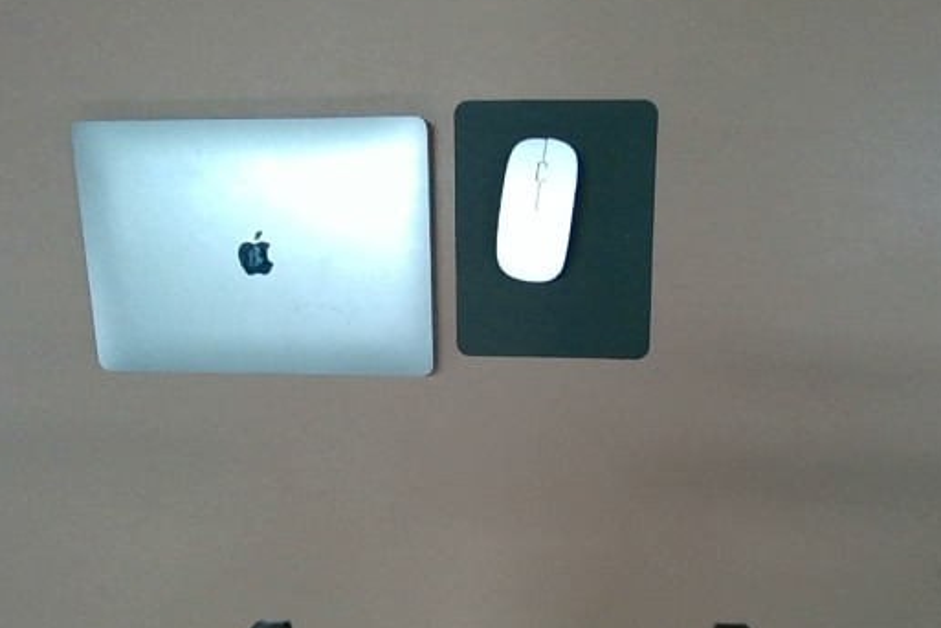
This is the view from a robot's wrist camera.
The mouse or the laptop, which is larger in reality?
a. the mouse
b. the laptop
b
To bring the mouse to the laptop, should the robot move it toward the left or the right side of the image?
a. left
b. right
a
